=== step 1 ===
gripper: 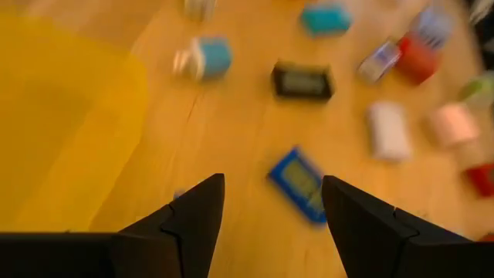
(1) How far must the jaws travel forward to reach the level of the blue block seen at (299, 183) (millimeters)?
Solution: 90 mm.
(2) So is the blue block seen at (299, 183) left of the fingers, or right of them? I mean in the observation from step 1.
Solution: My answer: right.
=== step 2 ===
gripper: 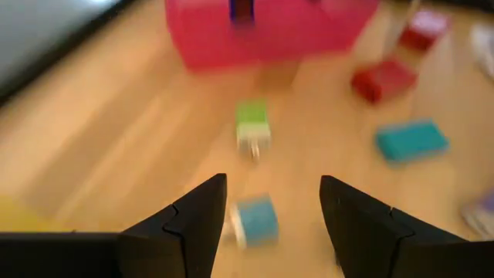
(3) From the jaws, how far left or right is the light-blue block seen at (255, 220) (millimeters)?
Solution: Roughly 6 mm to the left.
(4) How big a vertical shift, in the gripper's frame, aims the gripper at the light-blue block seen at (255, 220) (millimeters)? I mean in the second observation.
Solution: I'd say 68 mm down.
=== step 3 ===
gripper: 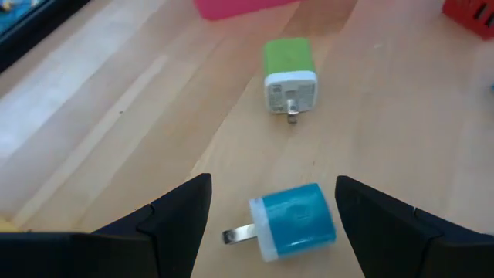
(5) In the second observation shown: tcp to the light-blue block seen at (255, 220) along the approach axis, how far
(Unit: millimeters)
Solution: Estimated 65 mm.
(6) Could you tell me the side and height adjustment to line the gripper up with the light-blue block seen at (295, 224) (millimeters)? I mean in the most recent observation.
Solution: The offset is 10 mm to the right and 16 mm down.
